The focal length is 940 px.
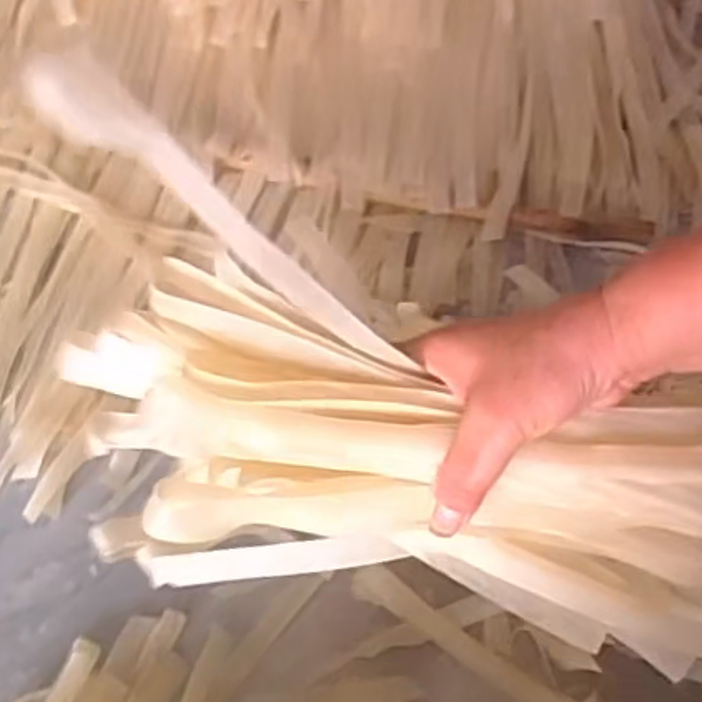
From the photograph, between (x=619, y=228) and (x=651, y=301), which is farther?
(x=619, y=228)

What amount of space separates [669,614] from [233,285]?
25.6 centimetres

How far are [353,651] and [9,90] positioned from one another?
1.764 feet

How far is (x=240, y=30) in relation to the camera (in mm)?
836

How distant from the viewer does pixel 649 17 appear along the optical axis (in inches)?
34.15

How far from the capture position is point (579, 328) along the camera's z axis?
38.3cm

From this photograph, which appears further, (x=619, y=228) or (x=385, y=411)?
(x=619, y=228)

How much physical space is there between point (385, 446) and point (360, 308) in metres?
0.321

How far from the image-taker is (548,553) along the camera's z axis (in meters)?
0.444

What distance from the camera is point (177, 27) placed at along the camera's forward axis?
2.787 ft

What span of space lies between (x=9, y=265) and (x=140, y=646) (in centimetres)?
32.1

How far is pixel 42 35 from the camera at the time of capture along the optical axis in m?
0.839

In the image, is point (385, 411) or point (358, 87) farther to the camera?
point (358, 87)

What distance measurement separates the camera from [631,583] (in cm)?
44.1

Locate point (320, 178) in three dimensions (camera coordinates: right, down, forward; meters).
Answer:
(-0.023, -0.137, 0.770)

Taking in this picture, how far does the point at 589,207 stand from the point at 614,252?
4.8 cm

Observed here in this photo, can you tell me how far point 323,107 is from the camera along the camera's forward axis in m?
0.799

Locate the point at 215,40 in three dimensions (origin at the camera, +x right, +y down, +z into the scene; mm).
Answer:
(-115, -264, 828)

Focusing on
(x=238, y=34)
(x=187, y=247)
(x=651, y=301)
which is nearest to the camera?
(x=651, y=301)

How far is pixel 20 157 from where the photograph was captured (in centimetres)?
77.8

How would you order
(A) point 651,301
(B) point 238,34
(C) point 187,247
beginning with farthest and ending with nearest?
(B) point 238,34, (C) point 187,247, (A) point 651,301

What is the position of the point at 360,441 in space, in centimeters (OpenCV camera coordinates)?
(0.5, 3.9, 39.6)

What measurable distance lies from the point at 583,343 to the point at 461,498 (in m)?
0.082
